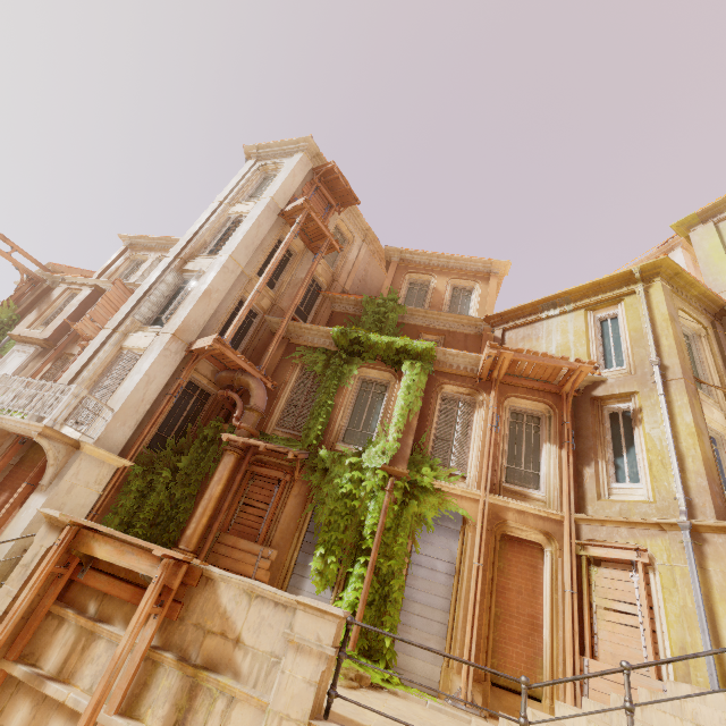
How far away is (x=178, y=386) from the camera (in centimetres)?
1130

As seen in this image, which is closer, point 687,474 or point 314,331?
point 687,474

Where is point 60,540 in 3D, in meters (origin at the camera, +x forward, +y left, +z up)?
(5.21, 4.34, -2.55)

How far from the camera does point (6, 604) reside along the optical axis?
4.95 metres

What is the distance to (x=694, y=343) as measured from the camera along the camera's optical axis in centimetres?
1220

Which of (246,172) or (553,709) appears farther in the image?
(246,172)

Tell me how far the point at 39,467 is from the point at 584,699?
12.9 metres

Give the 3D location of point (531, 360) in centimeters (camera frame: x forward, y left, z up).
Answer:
(1103, -512, 9)

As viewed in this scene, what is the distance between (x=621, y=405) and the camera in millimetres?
11016

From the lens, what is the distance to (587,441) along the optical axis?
35.5 ft

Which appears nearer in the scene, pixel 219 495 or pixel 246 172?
pixel 219 495

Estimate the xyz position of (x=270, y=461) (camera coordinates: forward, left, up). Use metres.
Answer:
(11.51, 2.93, -3.11)

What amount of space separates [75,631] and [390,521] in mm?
6831

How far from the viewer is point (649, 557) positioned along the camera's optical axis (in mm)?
8406

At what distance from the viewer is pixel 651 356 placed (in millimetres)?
10570

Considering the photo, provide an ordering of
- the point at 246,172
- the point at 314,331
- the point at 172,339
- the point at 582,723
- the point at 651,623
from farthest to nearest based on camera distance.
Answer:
the point at 246,172 → the point at 314,331 → the point at 172,339 → the point at 651,623 → the point at 582,723

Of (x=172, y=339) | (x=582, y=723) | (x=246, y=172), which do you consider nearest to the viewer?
(x=582, y=723)

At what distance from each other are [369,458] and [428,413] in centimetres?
254

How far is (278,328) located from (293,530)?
6874mm

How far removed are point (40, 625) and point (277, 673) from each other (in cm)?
354

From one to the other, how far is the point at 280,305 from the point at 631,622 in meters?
14.5

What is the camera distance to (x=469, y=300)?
18.3m

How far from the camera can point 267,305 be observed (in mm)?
15039
